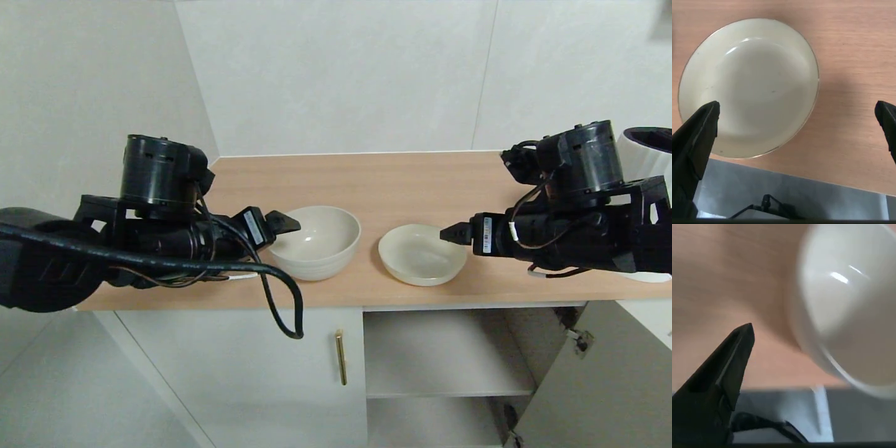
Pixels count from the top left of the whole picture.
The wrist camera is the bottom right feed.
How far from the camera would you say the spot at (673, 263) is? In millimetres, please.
Close to 186 millimetres.
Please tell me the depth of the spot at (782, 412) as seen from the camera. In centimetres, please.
I'd estimate 97 centimetres.
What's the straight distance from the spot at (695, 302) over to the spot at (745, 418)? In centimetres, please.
About 63 centimetres.
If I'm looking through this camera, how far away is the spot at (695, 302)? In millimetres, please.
191 millimetres or so.
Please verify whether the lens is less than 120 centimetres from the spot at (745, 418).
yes
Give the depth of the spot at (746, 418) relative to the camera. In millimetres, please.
It's about 731 millimetres away.
